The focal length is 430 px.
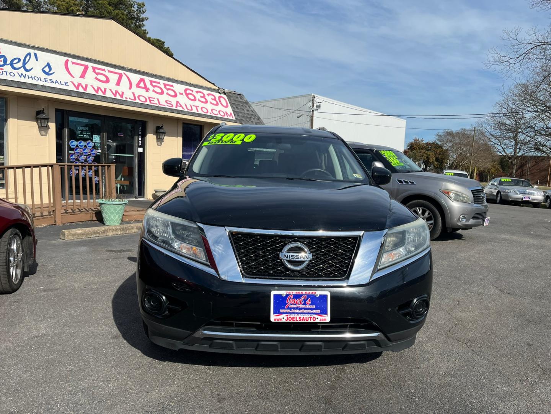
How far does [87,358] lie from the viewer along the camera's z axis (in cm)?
287

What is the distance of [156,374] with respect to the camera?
268 cm

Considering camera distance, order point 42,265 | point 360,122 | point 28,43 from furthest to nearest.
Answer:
point 360,122 > point 28,43 > point 42,265

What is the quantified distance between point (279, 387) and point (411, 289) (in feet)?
3.20

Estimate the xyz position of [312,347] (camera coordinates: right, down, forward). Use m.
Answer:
(0.20, 0.77, 2.37)

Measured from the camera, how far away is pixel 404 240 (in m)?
2.63

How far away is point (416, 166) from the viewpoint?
9.09m

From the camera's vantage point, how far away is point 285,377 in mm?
2693

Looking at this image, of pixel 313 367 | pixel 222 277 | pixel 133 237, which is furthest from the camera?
pixel 133 237

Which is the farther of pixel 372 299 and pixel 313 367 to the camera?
pixel 313 367

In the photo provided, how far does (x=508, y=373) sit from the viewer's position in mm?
2883

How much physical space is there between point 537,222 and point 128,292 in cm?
1227

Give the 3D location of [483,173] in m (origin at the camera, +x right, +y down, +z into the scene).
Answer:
(29.59, -4.72, 61.41)

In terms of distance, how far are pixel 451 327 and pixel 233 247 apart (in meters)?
2.32

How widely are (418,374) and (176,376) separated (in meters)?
1.55

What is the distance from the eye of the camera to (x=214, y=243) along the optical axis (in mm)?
2400

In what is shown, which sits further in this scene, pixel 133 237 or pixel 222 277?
pixel 133 237

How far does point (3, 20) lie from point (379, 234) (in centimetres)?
1069

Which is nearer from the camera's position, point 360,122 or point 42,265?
point 42,265

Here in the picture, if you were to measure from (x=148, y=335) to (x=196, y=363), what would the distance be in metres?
0.42

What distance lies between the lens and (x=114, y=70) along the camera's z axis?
1136cm

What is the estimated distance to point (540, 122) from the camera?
90.8 ft

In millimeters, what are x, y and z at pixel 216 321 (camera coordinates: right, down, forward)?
(-321, 625, 2355)
